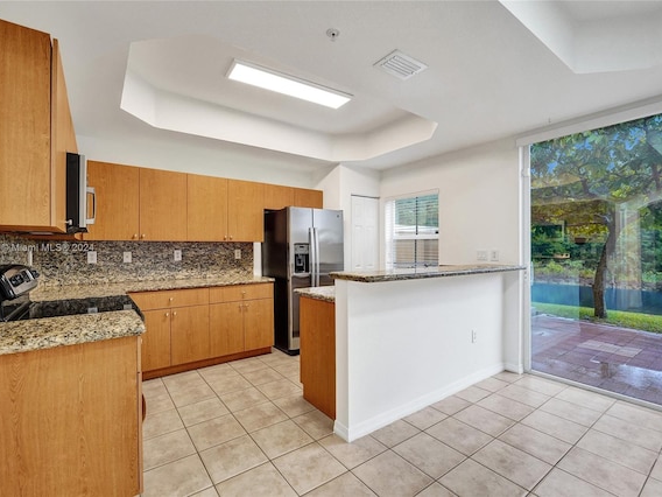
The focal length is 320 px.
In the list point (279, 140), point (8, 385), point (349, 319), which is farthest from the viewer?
point (279, 140)

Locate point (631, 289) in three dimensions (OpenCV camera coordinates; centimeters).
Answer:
(256, 35, 288)

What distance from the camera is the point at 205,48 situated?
2.37m

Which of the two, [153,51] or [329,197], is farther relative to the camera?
[329,197]

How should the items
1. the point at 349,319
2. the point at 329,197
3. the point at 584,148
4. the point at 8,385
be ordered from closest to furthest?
1. the point at 8,385
2. the point at 349,319
3. the point at 584,148
4. the point at 329,197

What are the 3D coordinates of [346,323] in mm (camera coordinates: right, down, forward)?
(100, 507, 2184)

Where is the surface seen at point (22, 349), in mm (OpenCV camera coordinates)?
(-1231, 402, 1238)

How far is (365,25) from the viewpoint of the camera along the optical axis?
1.79 meters

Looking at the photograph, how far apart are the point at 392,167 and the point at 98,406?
4.29 m

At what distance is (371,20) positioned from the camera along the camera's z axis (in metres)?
1.75

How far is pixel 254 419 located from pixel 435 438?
1.29 m

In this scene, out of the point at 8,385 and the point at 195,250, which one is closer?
the point at 8,385

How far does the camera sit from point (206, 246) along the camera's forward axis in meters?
4.01

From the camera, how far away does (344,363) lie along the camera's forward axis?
222 centimetres

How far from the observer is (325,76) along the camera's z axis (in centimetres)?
230

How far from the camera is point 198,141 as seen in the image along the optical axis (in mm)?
3479

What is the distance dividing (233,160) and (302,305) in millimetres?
2419

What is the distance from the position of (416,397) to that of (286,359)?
1652 millimetres

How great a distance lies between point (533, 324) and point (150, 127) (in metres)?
4.34

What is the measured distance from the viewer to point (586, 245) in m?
3.11

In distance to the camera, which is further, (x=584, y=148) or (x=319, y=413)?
(x=584, y=148)

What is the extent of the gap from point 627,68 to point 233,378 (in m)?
3.96

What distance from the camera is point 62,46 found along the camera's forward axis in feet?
6.08
